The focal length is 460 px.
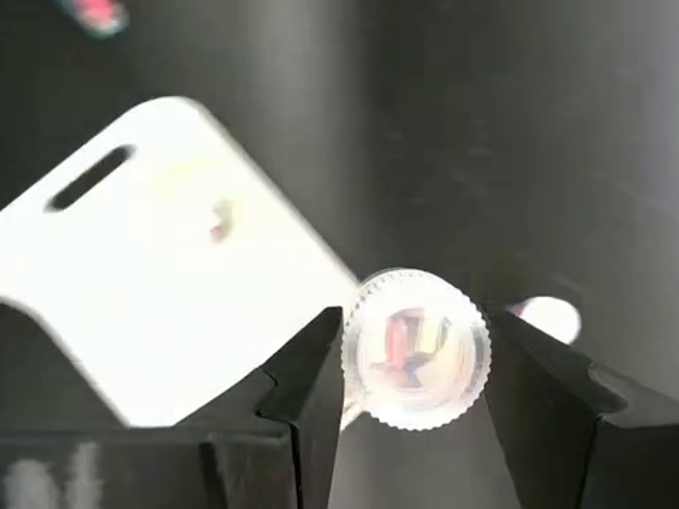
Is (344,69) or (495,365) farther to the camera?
(344,69)

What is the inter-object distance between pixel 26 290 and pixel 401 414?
244mm

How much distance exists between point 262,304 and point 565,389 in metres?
0.26

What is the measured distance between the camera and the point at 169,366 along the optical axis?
0.998 ft

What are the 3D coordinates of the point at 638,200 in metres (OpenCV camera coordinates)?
(0.209, -0.038, 0.302)

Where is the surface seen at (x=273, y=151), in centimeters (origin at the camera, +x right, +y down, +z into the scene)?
(-4.4, -7.0, 31.9)

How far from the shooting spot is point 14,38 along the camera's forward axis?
0.34 metres

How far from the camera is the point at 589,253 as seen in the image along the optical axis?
300mm

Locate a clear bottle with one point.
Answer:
(415, 348)

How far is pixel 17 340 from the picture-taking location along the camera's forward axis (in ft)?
1.03

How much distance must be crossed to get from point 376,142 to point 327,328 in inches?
9.65

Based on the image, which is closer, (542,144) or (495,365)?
(495,365)

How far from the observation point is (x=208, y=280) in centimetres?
30.9

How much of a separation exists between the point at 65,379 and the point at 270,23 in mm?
277

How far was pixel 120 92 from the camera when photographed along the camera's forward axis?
0.33 m

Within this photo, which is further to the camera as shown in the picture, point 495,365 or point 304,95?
point 304,95

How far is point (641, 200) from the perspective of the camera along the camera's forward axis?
30.2 centimetres

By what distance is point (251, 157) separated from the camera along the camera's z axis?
1.048 ft
